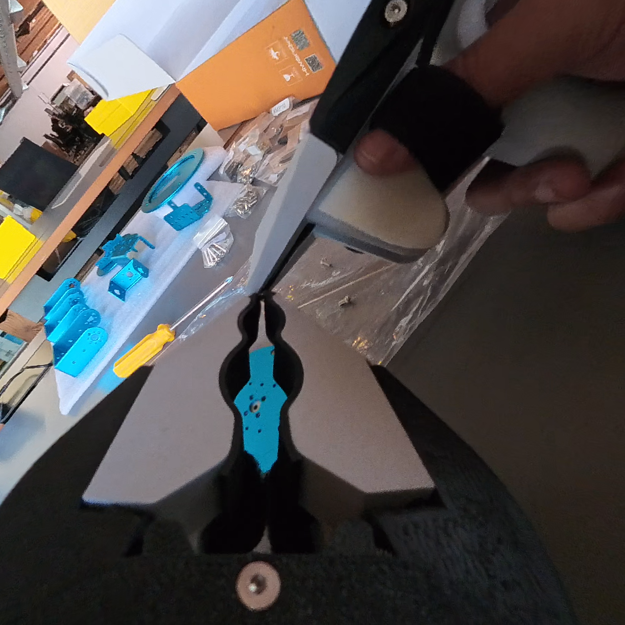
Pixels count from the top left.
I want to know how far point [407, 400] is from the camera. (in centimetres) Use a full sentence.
The distance from the camera to point [407, 400] is 8.8 centimetres.

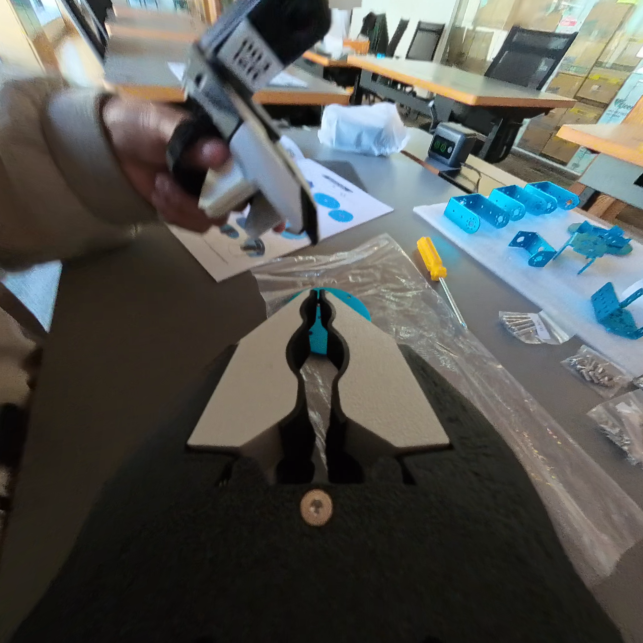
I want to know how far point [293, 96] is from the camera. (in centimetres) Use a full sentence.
The distance from the camera to point [293, 96] is 89.5 centimetres.

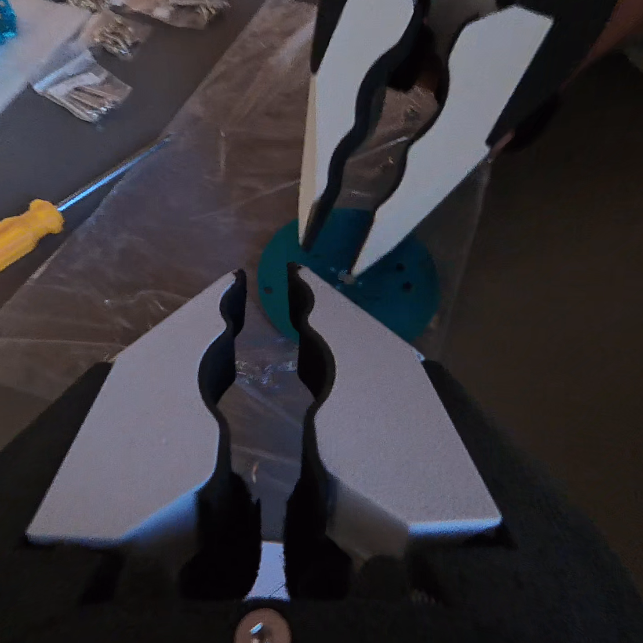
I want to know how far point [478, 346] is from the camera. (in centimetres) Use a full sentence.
The distance from the camera to point [478, 346] is 20.4 centimetres.

